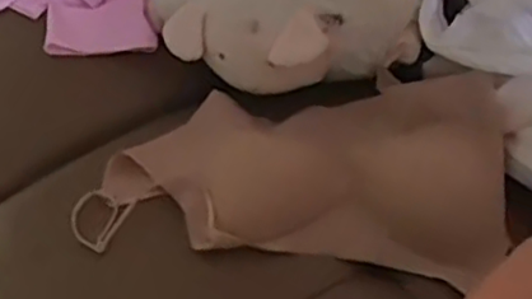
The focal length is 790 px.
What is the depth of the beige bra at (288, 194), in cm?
71.4
